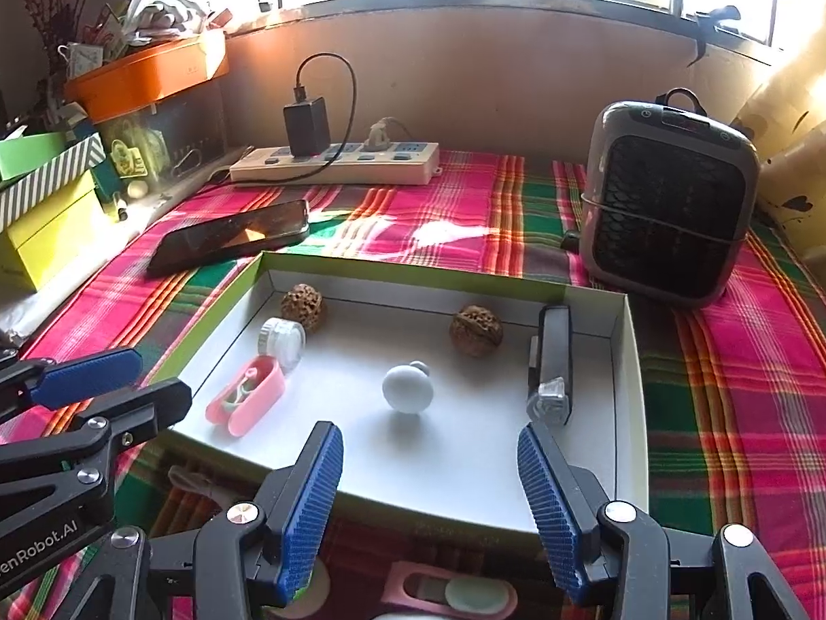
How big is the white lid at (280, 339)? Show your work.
Physical size ≈ 2.3 cm
Opposite edges: (276, 360), (285, 319)
Size in pixels = √((285 − 276)² + (360 − 319)²) = 42 px
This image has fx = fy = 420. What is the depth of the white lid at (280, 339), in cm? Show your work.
Depth = focal length × physical size / size in pixels = 420 × 2.3 / 42 = 23.0 cm
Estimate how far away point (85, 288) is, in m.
0.32
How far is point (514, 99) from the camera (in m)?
0.48
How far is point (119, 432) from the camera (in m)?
0.11
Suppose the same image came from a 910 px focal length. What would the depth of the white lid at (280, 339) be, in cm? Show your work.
Depth = focal length × physical size / size in pixels = 910 × 2.3 / 42 = 49.8 cm
